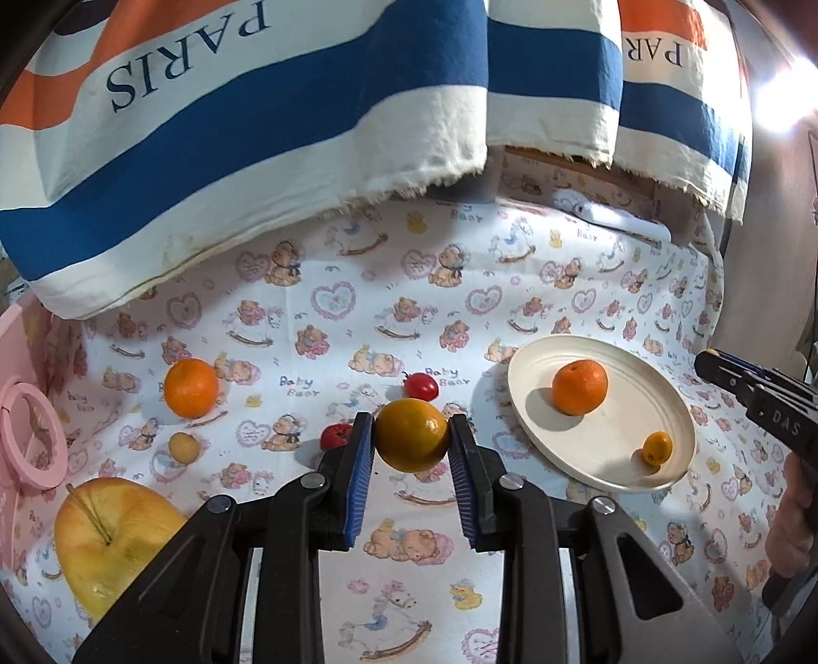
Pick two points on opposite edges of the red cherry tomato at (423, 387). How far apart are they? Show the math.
True size ≈ 2.7 cm
Edge pixels: (404, 387), (438, 387)
Apparent size = 438 − 404 = 34 px
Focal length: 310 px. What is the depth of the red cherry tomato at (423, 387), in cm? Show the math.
Distance = focal length × true size ÷ apparent size = 310 × 2.7 ÷ 34 = 24.6 cm
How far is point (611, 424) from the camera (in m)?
0.22
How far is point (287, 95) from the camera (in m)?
0.13
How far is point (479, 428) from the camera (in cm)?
23.1
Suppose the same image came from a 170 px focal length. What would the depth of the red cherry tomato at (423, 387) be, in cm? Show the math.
Distance = focal length × true size ÷ apparent size = 170 × 2.7 ÷ 34 = 13.5 cm
